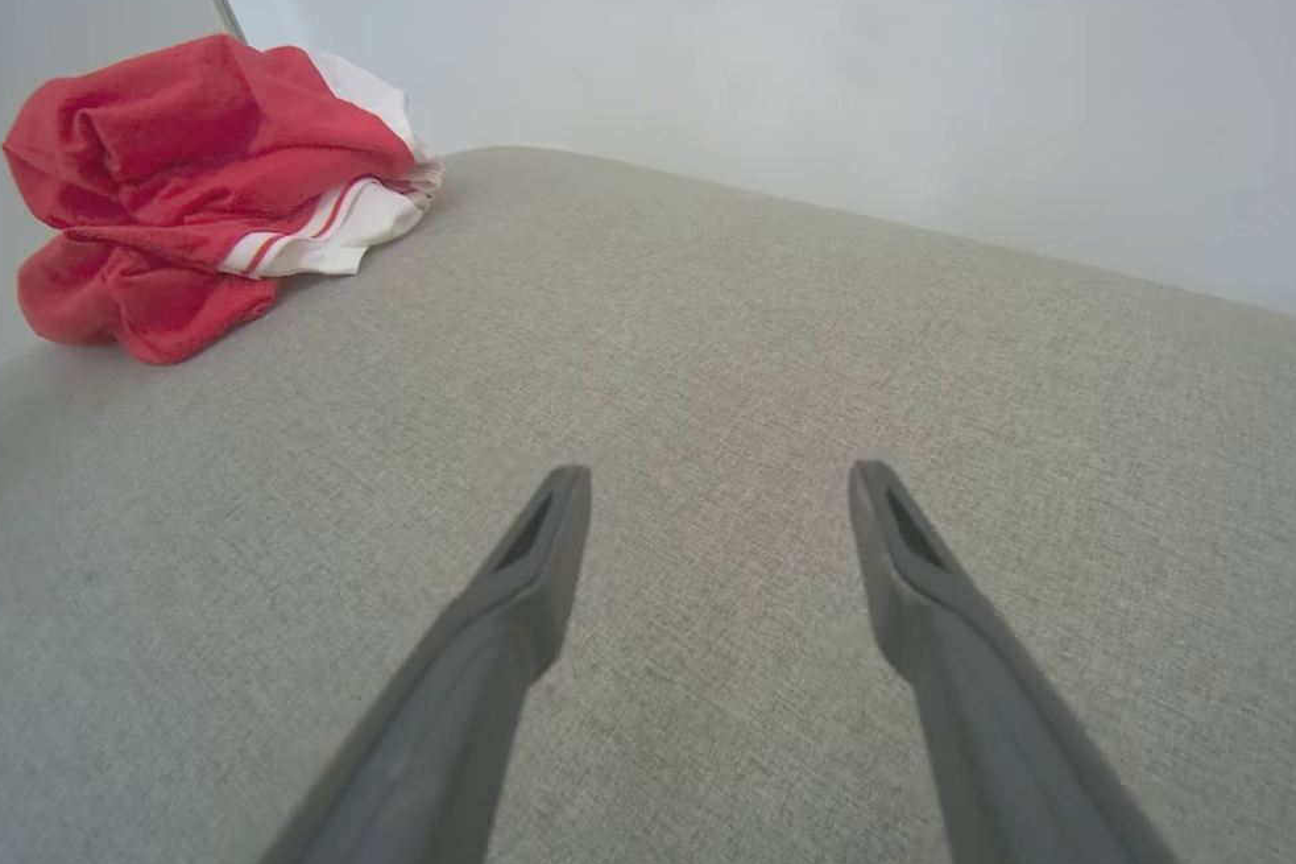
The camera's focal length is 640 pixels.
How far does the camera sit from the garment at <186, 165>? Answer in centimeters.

34.6 cm

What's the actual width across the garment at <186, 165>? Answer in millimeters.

180 mm

